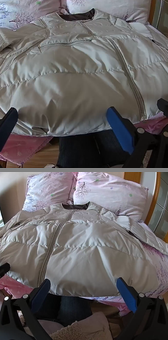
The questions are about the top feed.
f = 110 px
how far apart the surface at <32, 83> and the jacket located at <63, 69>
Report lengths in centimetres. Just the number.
5.6
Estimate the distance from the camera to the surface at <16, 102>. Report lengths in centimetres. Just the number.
12.3
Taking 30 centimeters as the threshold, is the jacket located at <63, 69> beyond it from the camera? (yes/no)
No
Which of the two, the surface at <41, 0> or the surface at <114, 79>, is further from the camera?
surface at <41, 0>
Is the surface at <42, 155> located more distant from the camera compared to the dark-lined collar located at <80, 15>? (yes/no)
Yes
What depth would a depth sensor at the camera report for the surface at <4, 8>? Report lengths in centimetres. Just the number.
33.8
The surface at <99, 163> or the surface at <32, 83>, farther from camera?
surface at <99, 163>
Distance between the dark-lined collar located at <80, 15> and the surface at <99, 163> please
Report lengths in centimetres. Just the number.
64.1
